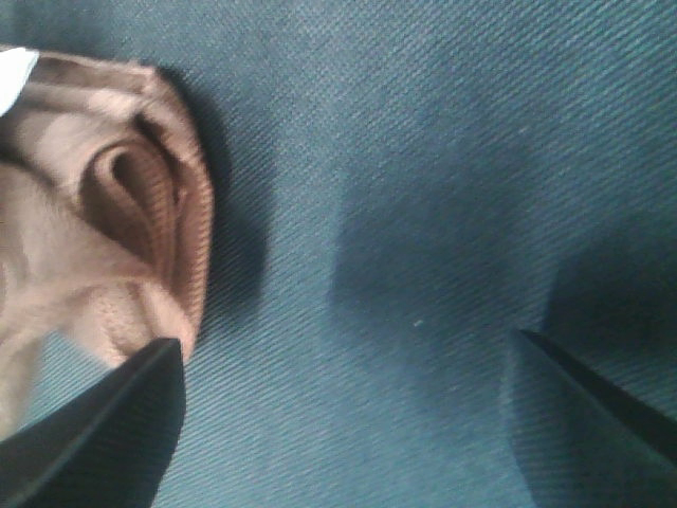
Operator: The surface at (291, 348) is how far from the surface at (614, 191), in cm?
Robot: 10.2
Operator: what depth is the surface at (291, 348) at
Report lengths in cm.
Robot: 16.9
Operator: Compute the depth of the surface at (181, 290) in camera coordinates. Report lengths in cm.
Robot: 16.5
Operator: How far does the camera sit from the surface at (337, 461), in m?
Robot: 0.166
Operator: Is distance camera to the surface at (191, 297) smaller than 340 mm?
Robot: yes
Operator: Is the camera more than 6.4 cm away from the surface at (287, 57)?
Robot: yes
